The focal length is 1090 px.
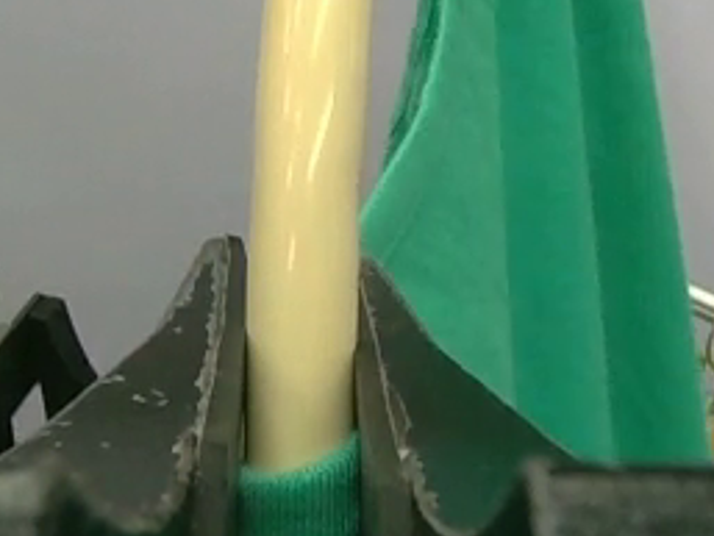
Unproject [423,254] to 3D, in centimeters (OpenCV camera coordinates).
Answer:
(1.1, -0.3, 18.9)

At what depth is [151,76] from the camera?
97.4cm

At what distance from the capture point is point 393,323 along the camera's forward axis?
0.111 meters

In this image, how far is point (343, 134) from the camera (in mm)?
110

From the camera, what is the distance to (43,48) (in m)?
0.912

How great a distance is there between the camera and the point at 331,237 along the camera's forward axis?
108 mm

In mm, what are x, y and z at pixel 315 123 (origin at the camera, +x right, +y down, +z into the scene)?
(-4, -15, 108)

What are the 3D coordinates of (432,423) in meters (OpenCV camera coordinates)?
(0.006, 0.012, 0.087)

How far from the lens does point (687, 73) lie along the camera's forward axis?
40.60 inches

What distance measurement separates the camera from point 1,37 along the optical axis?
0.890 meters

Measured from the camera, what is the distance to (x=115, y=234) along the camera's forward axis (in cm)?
101.8

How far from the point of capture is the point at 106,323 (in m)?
1.051
